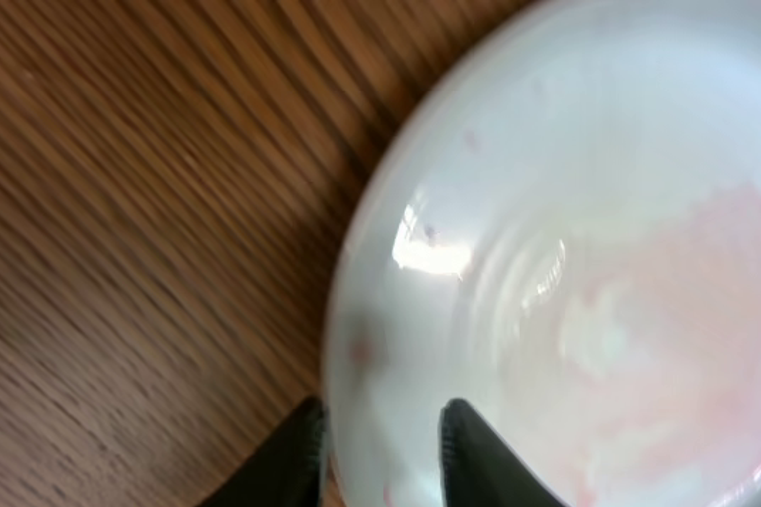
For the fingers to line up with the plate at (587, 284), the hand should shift 5.5cm to the right.
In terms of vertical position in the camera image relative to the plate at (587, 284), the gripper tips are further down.
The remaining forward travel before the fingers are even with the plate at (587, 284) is 3.7cm.
